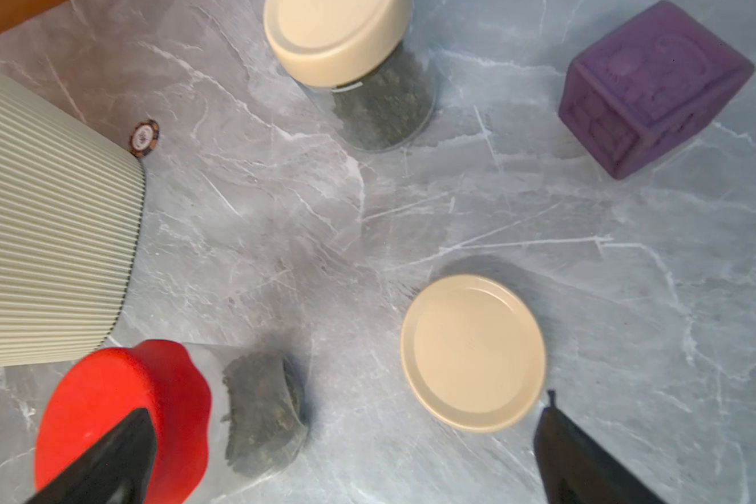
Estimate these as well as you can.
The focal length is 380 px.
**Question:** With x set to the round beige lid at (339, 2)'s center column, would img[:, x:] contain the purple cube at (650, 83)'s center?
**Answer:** yes

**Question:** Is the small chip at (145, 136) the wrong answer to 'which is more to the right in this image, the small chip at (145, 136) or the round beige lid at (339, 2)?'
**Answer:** yes

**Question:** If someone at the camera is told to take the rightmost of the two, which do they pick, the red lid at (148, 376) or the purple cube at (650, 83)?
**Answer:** the purple cube

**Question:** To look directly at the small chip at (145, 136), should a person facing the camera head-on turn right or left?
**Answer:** right

